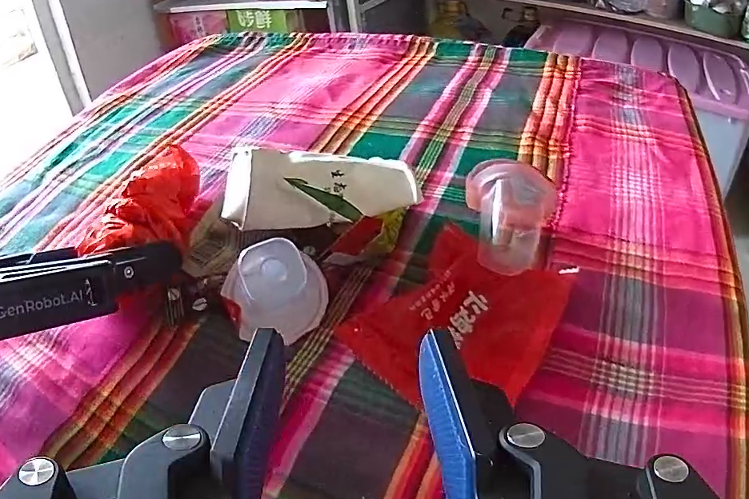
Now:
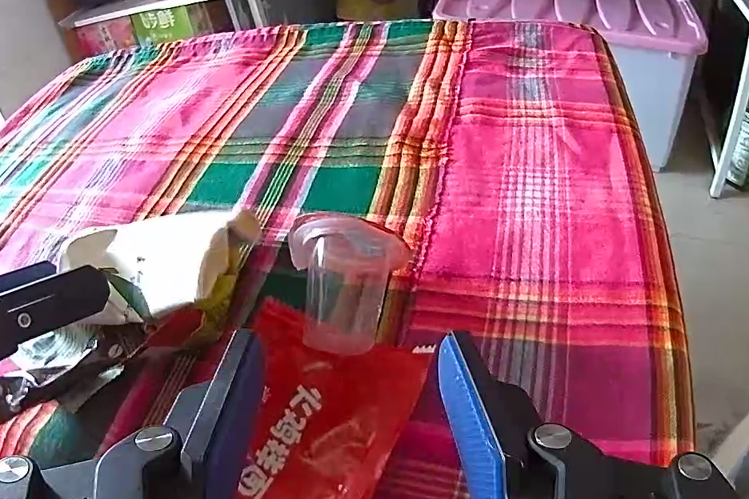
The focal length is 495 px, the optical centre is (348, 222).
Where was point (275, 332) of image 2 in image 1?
[454, 247]
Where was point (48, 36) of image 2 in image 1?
[141, 16]
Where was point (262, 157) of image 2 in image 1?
[413, 133]
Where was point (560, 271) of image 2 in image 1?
[657, 239]
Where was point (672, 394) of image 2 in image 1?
[738, 329]
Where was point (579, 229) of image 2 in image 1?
[669, 214]
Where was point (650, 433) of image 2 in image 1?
[724, 352]
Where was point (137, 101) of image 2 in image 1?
[278, 75]
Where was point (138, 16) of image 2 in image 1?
[236, 12]
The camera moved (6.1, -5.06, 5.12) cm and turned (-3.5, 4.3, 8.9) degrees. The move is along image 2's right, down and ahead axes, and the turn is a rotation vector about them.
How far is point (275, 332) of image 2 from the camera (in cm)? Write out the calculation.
In image 1: (454, 247)
Lens distortion: small
With the camera's turn undone = (454, 247) rotated by (3.5, -4.3, -8.9) degrees = (416, 203)
Disparity in x = 416 - 275 = 141 px
Pixels from centre = 416 - 348 = 68 px
Depth = (focal length * move right - pixels from centre * move ahead) / disparity = (495 * 6.1 - 68 * 5.12) / 141 = (3019.5 - 348.16) / 141 = 2671.34 / 141 = 18.9 cm
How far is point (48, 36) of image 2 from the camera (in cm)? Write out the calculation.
In image 1: (141, 16)
Lens distortion: too large to triangulate
Depth ~ 122.1 cm
